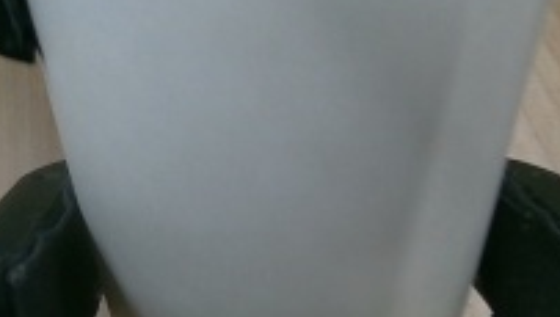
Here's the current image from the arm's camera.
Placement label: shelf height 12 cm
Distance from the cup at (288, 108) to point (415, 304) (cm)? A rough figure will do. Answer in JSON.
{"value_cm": 3}

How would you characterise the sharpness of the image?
Soft and somewhat blurry

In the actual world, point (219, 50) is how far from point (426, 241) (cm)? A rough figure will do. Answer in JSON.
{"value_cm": 3}

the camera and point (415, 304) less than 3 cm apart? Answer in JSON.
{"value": false}

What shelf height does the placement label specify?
12 cm

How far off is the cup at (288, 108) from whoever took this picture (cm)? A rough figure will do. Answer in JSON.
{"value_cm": 5}

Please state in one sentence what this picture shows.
The picture shows a close view of a pale, tapered object filling most of the frame, with dark gripper fingers on either side and a light wood-coloured surface behind it.

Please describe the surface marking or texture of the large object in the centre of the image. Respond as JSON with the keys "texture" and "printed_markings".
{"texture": "smooth and plain", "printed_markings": "none visible"}

